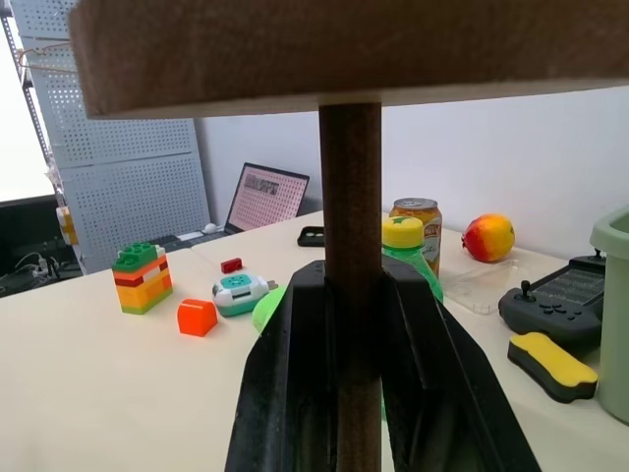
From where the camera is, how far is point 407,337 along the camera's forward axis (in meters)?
0.065

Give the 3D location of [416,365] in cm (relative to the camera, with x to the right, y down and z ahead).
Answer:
(1.7, 2.0, 6.1)

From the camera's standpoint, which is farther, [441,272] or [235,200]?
[235,200]

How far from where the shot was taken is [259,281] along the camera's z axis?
49.4 cm

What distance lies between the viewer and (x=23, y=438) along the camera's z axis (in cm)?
31.1

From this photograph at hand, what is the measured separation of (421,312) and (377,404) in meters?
0.031

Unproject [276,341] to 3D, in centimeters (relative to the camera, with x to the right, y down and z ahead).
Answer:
(-0.6, 1.8, 6.7)

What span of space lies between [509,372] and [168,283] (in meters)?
0.428

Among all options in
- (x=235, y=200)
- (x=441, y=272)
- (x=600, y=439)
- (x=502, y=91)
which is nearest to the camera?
(x=502, y=91)

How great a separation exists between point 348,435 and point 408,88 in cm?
7.6

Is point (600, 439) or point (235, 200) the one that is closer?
point (600, 439)

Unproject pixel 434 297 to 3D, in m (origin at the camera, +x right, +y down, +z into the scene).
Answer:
(0.024, 0.011, 0.074)

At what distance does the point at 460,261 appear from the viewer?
590 millimetres

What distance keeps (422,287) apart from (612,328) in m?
0.291

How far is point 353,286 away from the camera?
7.9 cm

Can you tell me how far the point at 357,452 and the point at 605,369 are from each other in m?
0.300

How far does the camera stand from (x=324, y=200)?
0.253ft

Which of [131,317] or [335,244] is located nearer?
[335,244]

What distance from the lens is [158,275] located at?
52.1cm

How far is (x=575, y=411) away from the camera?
0.307 metres

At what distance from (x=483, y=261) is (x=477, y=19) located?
593 millimetres

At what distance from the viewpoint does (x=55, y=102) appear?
3.991ft

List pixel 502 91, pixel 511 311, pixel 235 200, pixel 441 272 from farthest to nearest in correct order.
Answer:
1. pixel 235 200
2. pixel 441 272
3. pixel 511 311
4. pixel 502 91
